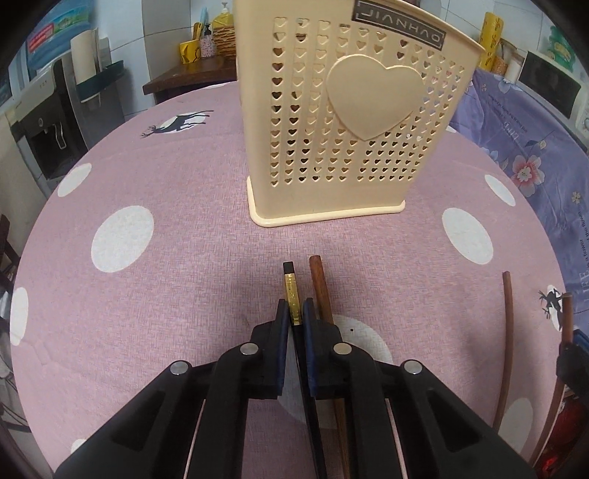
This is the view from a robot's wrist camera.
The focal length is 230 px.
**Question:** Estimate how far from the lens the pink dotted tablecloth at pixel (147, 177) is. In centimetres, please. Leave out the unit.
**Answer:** 19.5

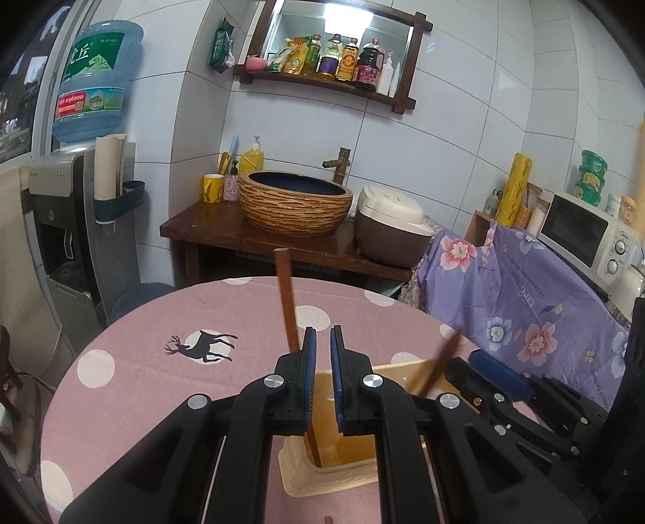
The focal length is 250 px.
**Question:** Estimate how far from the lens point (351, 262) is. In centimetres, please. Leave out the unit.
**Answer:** 70.1

